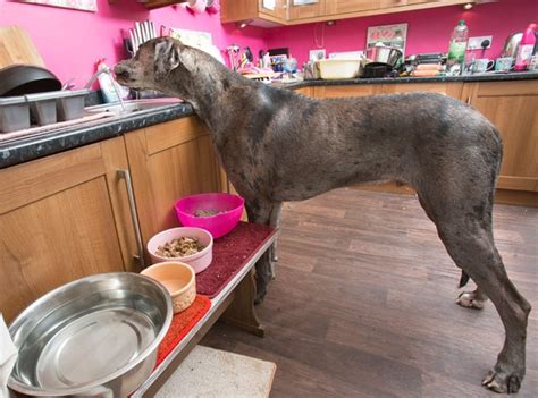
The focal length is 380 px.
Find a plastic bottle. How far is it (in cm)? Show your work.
Position in the image: (457, 48)
Opposite edges: (453, 73), (462, 19)
Span in pixels = √((462 − 453)² + (73 − 19)²) = 55 px
Physical span ≈ 35.0 cm
Distance from the camera = focal length × physical span ÷ span in pixels = 380 × 35.0 ÷ 55 = 241.8 cm
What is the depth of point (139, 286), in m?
1.005
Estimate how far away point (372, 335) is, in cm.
140.2
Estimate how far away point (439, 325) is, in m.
1.432
